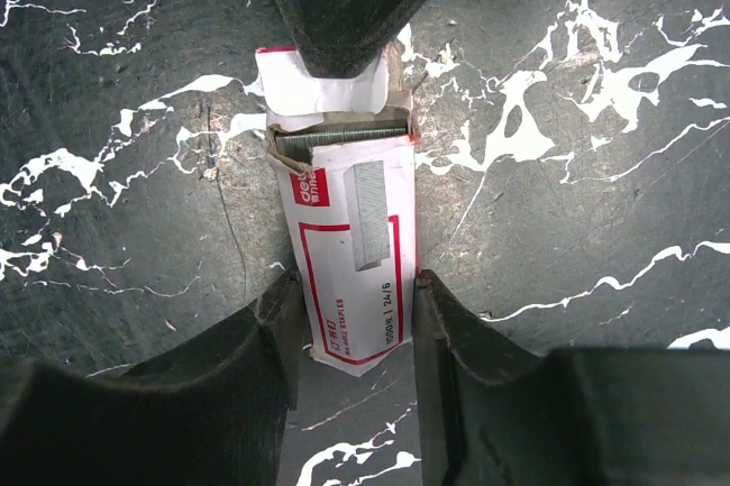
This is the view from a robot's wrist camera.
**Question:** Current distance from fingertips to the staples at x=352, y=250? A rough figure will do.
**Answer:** 3 cm

